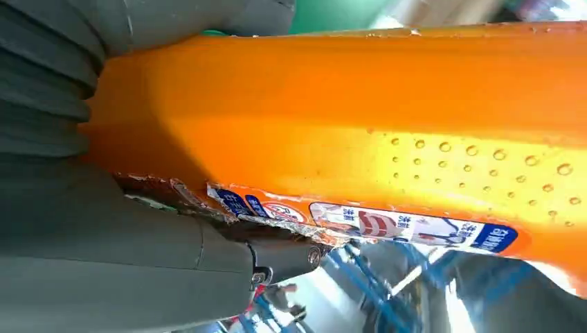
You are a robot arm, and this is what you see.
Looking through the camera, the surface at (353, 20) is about 59 centimeters away.
